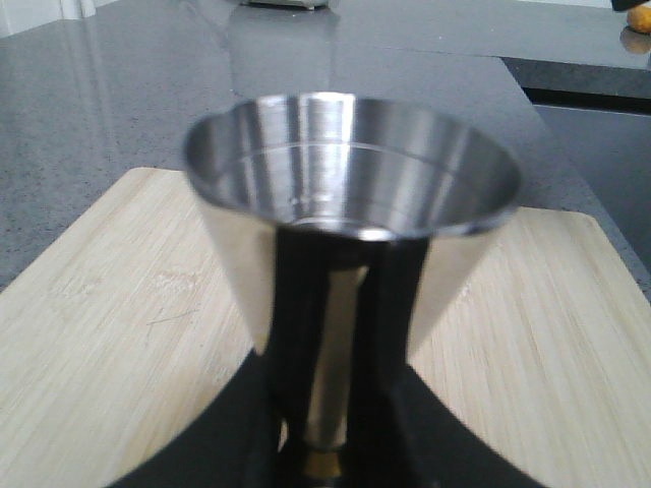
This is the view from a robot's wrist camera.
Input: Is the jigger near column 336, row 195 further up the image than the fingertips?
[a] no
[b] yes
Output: [b] yes
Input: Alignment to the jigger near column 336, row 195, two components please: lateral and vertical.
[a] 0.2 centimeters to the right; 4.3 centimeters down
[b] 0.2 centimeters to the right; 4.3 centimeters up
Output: [b] 0.2 centimeters to the right; 4.3 centimeters up
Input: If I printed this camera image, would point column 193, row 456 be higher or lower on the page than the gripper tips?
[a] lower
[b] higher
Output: [a] lower
